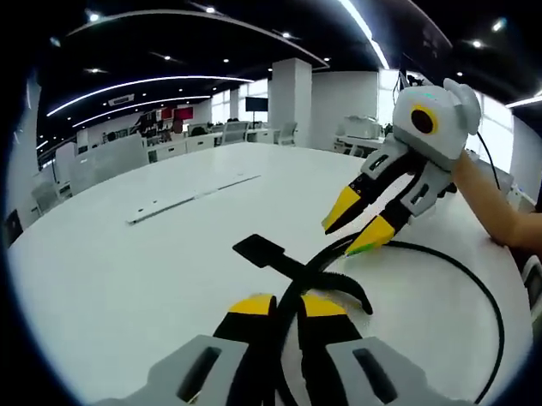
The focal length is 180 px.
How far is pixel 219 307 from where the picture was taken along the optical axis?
0.118 meters

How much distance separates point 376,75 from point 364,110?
1072 millimetres

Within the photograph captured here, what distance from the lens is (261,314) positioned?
0.077 m

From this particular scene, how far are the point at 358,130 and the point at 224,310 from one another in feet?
7.711

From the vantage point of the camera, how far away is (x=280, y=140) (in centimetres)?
328.6

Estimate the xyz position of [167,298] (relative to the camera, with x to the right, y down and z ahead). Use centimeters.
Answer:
(-9.0, 7.9, 12.0)

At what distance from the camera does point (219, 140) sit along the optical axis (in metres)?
2.407

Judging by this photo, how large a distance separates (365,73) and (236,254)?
5209mm

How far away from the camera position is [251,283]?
0.465 ft

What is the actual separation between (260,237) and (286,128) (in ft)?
11.027

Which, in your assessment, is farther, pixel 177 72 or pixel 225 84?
pixel 225 84

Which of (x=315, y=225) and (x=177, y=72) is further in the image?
(x=177, y=72)

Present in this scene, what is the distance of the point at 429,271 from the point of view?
123mm

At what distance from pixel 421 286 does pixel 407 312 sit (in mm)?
38

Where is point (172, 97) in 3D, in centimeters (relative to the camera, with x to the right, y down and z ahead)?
(-368.5, -390.9, 512.2)

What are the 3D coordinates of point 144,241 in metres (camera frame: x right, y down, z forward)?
(-0.167, 0.048, 0.191)

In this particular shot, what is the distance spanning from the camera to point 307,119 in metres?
4.009

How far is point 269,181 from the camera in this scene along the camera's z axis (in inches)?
14.87

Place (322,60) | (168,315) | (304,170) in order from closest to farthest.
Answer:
(168,315) < (304,170) < (322,60)

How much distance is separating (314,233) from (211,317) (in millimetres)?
144

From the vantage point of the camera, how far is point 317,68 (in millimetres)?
3855

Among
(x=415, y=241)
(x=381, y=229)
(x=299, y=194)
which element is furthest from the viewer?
(x=299, y=194)
